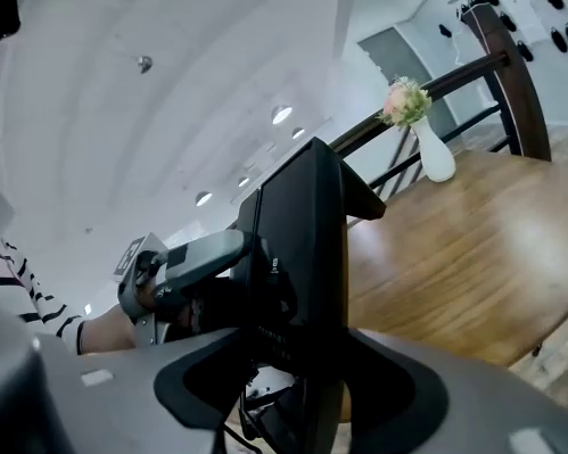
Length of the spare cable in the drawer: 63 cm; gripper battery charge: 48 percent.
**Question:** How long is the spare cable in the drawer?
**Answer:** The spare cable in the drawer is 63 cm long.

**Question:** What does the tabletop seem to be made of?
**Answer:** Brown wood

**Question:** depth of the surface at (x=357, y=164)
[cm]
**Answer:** 219.0

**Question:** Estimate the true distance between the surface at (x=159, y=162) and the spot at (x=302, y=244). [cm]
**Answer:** 514.1

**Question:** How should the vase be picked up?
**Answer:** Gently around its body, keeping it upright

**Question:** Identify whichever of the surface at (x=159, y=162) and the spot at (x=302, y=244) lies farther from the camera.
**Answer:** surface at (x=159, y=162)

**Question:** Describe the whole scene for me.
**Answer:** The view is tilted, showing a bright room with a white ceiling and round lights. A small vase of flowers stands on a table next to a dark railing, and a large black object fills the middle. On the left, an arm in a striped sleeve reaches toward a grey and black device.

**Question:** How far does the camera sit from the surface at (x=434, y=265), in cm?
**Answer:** 26.3

